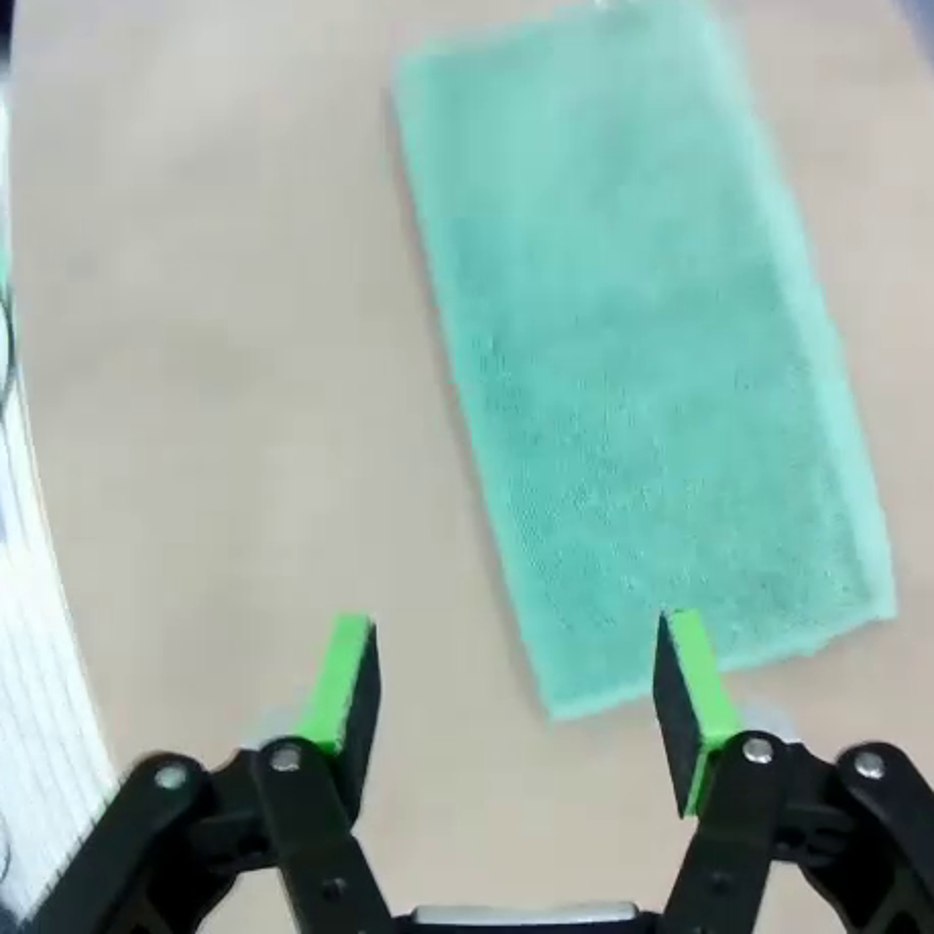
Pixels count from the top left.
Input: The towel — how wide is it in reality?
Output: 190 mm
